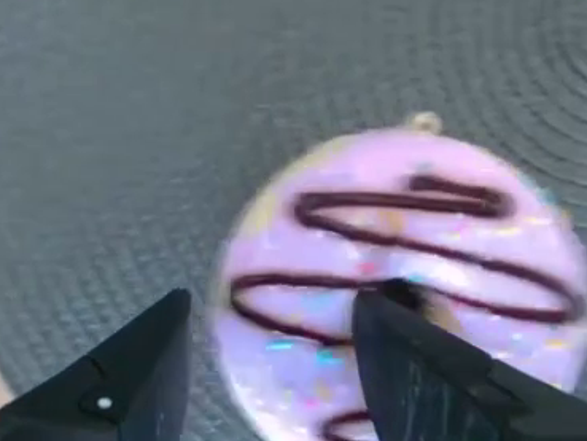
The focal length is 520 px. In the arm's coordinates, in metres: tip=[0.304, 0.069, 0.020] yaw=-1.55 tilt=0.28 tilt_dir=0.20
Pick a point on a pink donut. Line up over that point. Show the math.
Pink donut: pixel (492, 311)
Spot straight below the gripper: (277, 316)
Offset right in the picture ≈ 0.035 m
Offset up in the picture ≈ 0.007 m
Picture right, in the arm's axes = (cos(yaw), sin(yaw)) = (cos(-1.55), sin(-1.55)) = (0.021, -1.000)
Picture up, in the arm's axes = (-sin(yaw), cos(yaw)) = (1.000, 0.021)
Move = offset right × picture right + offset up × picture up = 0.035 × (0.021, -1.000) + 0.007 × (1.000, 0.021) = (0.008, -0.035) m
Goal = tip + move = (0.304, 0.069) + (0.008, -0.035) = (0.312, 0.034) m
Distance to move = √(0.008² + (-0.035)²) = 0.036 m
Lined up to begin with (within 0.02 m)? 0.036 ≥ 0.02, so no
